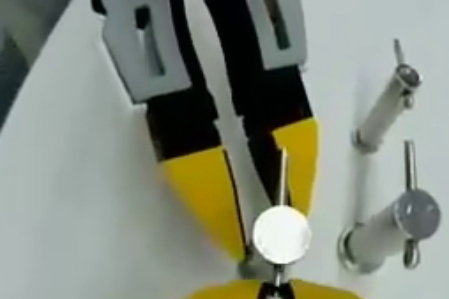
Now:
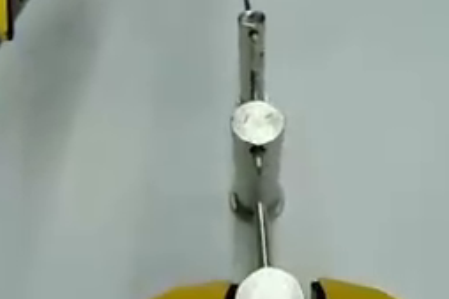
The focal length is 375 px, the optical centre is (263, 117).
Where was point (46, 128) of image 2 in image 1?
[124, 119]
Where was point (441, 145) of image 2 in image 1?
out of view
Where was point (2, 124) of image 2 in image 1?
[68, 102]
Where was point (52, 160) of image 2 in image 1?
[130, 161]
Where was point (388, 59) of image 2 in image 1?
out of view
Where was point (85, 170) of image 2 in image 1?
hidden
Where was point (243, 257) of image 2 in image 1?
out of view
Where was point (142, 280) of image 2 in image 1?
out of view
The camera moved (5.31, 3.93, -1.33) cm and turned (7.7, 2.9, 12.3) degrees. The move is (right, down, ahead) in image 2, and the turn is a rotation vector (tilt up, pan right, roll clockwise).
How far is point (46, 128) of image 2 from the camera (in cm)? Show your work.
In image 1: (124, 119)
Lens distortion: too large to triangulate
Depth by eye ≈ 21.0 cm
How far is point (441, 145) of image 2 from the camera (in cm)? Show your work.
In image 1: out of view, so can't triangulate
Depth by eye ≈ 20.5 cm
